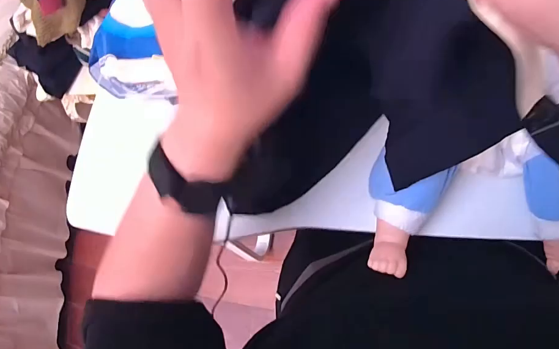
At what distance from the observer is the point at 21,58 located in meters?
0.926

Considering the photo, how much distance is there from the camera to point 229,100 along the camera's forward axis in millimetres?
203

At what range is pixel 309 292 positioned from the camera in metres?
0.534

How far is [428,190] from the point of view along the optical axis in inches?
12.46

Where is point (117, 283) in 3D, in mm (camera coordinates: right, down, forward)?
(-139, 89, 288)

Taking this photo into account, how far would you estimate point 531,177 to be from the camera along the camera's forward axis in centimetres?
28.9

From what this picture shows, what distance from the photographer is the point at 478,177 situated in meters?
0.344

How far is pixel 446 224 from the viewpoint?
356 mm

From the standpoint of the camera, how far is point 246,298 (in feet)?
3.749

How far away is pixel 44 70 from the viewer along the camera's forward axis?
0.962 meters
